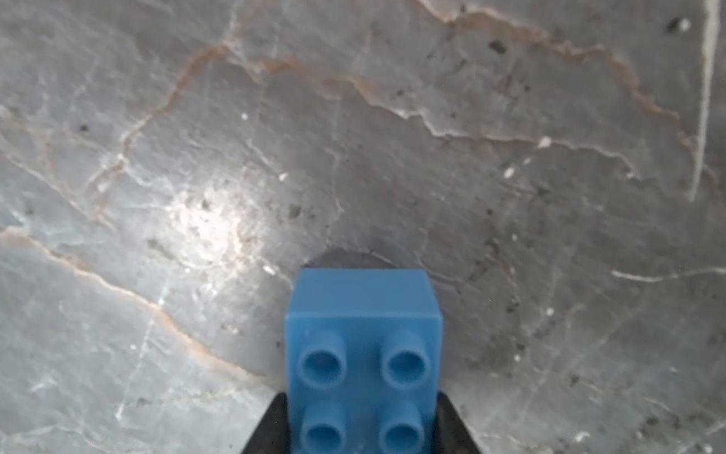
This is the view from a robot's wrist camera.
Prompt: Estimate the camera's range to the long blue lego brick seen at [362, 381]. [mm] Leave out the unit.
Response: 82

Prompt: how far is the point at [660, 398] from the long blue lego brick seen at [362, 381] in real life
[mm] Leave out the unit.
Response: 87

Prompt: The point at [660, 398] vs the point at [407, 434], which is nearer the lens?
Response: point at [407, 434]

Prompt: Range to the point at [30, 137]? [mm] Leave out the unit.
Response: 79

